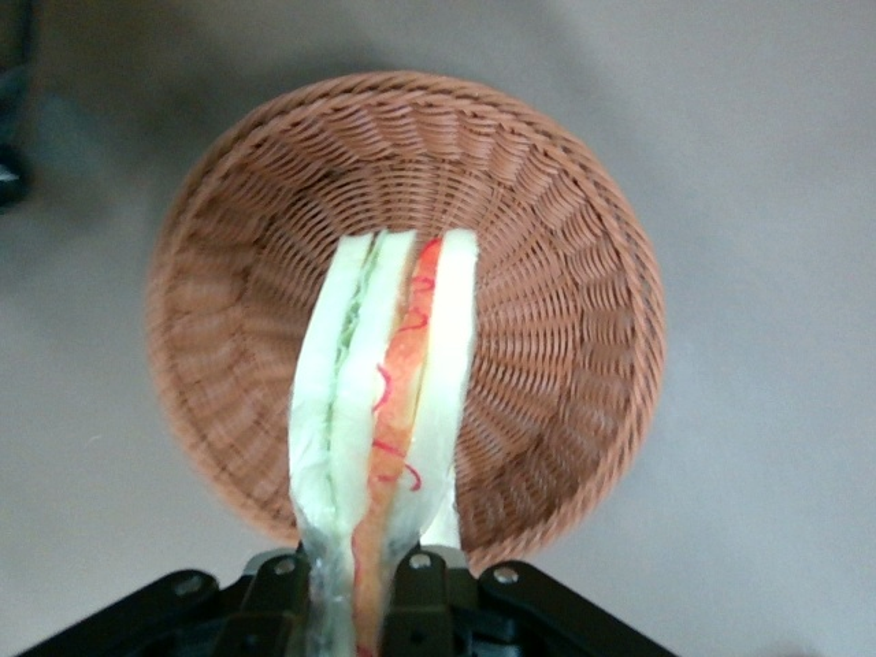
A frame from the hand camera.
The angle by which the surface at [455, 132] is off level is 61 degrees.
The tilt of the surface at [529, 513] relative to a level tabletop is 66 degrees.
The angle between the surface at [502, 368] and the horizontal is 6 degrees.
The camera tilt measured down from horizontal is 76 degrees.
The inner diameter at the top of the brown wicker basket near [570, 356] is 270 mm.
